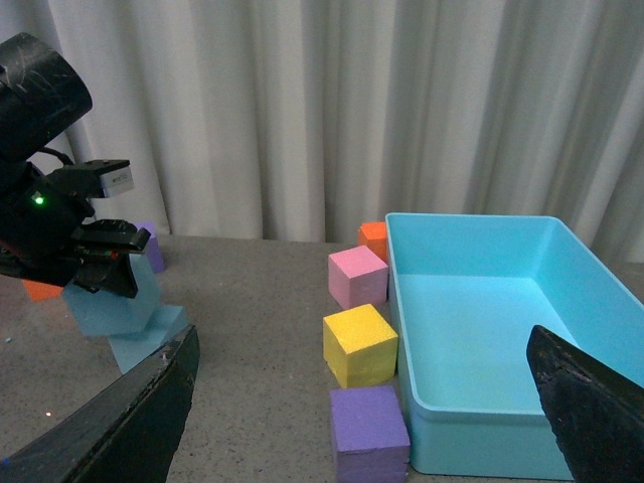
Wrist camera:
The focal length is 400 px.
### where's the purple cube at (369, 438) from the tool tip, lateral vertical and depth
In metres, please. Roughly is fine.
0.03 meters right, 0.22 meters down and 0.12 meters forward

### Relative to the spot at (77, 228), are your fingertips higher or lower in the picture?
lower

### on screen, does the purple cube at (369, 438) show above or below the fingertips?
below

